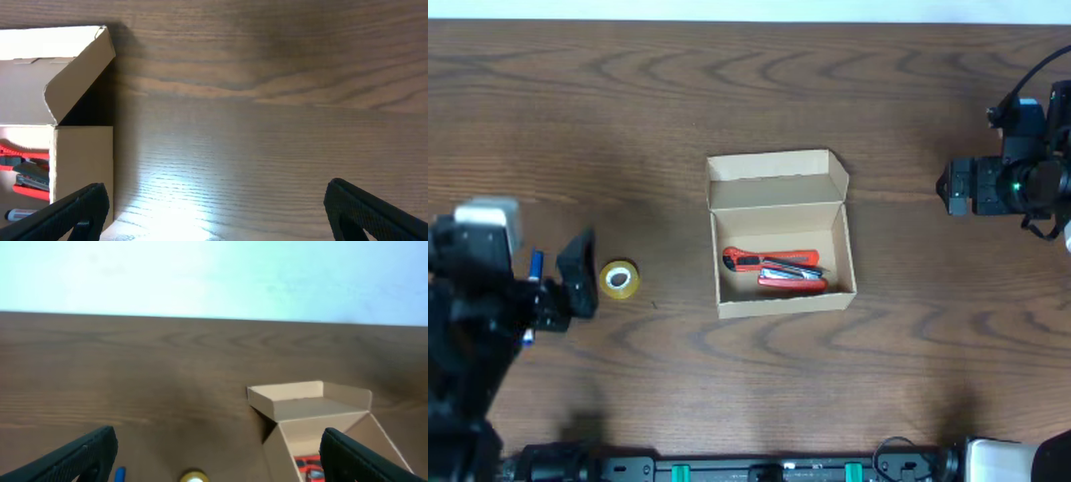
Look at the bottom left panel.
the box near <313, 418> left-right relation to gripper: Right.
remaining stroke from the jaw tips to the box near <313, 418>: 227 millimeters.
